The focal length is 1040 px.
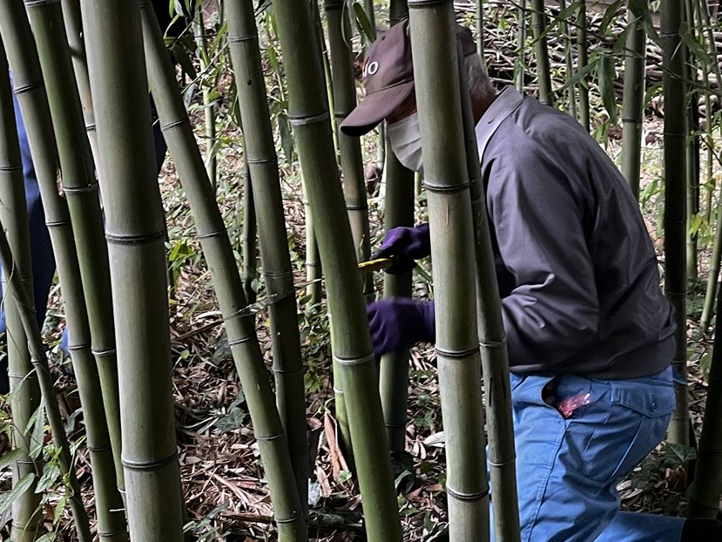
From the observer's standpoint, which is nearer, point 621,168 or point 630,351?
point 630,351

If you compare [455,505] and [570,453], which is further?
[570,453]

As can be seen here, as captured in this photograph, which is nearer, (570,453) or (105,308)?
(105,308)

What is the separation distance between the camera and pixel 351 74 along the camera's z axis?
1.71m

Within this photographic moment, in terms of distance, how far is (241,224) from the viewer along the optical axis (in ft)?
9.30

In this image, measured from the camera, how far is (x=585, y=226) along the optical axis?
1.77m

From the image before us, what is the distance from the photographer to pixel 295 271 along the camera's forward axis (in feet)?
10.4

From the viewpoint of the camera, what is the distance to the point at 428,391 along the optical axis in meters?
2.44

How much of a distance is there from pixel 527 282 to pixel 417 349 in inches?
39.2

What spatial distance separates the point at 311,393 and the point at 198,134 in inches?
78.3

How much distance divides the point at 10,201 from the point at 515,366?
85 centimetres

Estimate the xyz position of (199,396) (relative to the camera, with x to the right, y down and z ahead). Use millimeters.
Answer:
(-366, 281, 2328)

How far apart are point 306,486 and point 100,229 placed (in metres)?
0.71

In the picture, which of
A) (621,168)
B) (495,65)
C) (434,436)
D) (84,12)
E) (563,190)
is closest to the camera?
(84,12)

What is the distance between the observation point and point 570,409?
1.78 metres

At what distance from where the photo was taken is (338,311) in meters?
1.16

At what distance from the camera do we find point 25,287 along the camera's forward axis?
51.0 inches

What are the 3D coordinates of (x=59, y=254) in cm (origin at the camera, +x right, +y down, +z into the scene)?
(-36, -2, 123)

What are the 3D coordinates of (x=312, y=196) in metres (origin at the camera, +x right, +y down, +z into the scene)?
(-0.05, -0.08, 1.09)

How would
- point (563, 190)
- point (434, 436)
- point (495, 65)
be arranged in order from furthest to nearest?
point (495, 65), point (434, 436), point (563, 190)

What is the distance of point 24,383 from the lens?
1641 millimetres

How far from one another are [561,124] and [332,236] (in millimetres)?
766

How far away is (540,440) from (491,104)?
573 mm
